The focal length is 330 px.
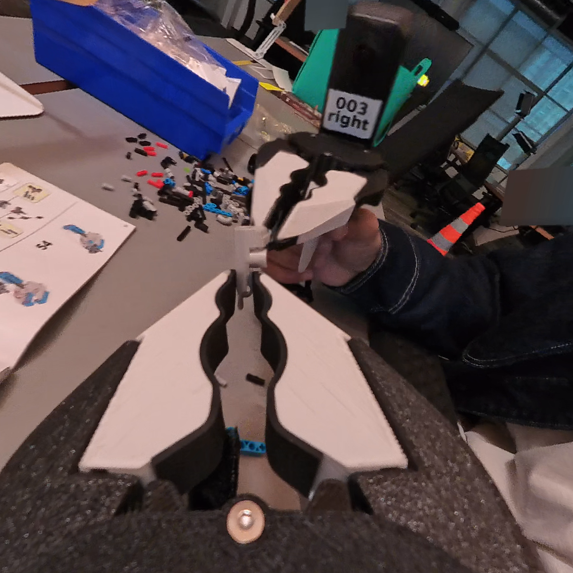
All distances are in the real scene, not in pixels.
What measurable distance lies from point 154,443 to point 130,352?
31 mm

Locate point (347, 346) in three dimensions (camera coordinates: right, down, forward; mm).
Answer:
(16, 17, 94)

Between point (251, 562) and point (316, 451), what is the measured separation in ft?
0.08

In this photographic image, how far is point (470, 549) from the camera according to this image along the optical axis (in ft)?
0.17

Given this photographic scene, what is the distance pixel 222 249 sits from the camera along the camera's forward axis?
381 millimetres

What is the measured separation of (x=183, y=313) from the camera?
10.2 cm

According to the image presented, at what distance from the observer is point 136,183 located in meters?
0.37

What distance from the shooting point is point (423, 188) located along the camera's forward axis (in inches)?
195.66

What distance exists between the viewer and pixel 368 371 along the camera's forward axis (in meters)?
0.09

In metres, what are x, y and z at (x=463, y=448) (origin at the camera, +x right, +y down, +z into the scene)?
(0.035, 0.033, 0.069)

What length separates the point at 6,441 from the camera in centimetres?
15.3

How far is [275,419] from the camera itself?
0.07 meters

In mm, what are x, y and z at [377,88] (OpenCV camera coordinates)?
(60, -135, 248)

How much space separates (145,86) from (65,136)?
14.2cm

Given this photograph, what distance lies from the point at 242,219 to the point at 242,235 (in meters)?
0.33

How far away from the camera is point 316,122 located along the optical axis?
117.3 cm

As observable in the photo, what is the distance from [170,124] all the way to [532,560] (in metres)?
0.61
